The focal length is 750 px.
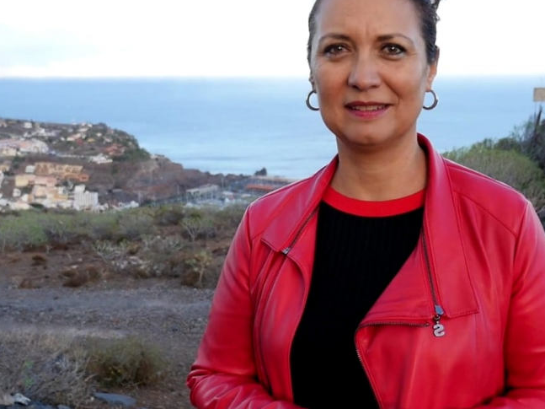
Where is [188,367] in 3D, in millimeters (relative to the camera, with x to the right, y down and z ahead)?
(-683, 1332, 6259)

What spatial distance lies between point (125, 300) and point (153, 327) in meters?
1.43

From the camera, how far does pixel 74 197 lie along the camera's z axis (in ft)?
74.4

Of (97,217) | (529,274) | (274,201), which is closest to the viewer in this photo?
(529,274)

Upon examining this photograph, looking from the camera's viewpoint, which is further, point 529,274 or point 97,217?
point 97,217

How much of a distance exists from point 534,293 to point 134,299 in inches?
313

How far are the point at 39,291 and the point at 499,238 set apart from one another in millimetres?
9083

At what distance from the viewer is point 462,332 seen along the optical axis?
153 centimetres

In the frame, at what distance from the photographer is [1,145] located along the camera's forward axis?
3030 cm

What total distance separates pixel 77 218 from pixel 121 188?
29.6 ft

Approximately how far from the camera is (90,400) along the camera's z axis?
4.89 metres

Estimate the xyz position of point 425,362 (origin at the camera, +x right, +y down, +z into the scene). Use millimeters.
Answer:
(316, 325, 1527)

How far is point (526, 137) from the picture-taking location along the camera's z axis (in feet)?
71.3

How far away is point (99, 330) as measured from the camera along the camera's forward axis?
774 cm

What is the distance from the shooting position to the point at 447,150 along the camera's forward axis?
1790 centimetres

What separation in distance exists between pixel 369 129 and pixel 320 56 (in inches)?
7.9

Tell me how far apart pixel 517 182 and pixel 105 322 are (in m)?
8.14

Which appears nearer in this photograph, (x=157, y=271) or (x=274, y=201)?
(x=274, y=201)

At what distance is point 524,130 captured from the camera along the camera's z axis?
22670 mm

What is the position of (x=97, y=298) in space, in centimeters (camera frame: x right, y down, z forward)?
(-209, 114, 932)

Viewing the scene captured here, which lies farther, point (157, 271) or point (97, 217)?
point (97, 217)

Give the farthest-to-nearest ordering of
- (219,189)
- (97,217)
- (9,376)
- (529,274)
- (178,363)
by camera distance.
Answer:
(219,189), (97,217), (178,363), (9,376), (529,274)

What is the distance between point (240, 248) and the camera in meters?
1.85
